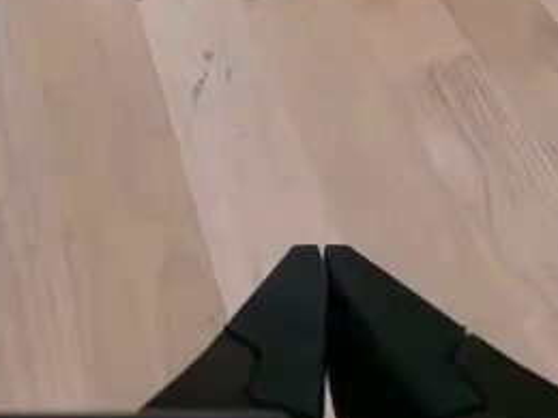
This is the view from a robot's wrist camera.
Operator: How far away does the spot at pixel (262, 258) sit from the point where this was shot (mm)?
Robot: It's roughly 246 mm from the lens.
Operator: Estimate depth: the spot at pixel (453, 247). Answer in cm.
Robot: Estimated at 25.5 cm.
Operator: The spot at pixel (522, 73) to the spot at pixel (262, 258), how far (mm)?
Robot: Looks like 149 mm.
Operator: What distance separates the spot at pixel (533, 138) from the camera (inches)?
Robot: Approximately 11.3 in.
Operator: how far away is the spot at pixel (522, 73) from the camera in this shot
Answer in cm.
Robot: Close to 30.7 cm.
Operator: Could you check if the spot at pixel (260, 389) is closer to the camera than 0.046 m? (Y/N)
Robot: N.
